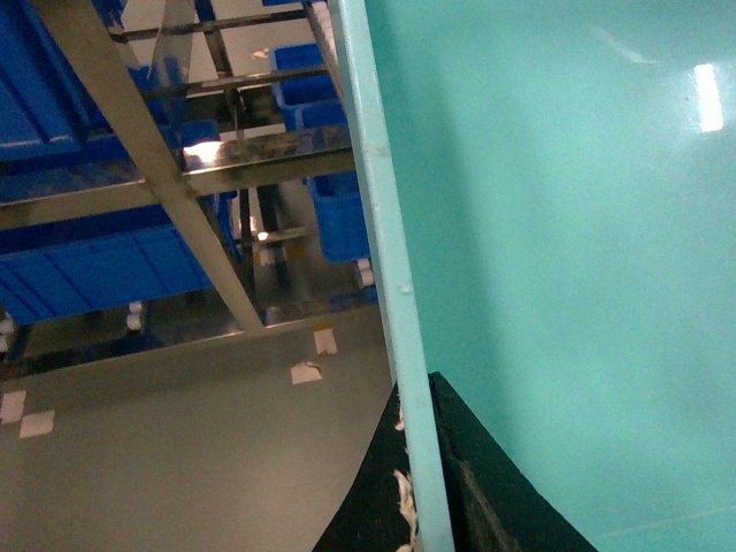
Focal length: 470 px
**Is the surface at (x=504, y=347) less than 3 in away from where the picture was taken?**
No

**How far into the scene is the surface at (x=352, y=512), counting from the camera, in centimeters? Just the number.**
6.3

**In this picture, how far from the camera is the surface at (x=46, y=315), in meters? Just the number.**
0.804

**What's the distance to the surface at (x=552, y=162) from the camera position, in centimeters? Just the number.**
17.7

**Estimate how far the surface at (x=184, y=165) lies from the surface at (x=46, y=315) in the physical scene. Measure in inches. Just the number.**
21.6

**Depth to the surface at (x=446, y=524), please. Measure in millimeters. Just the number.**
69

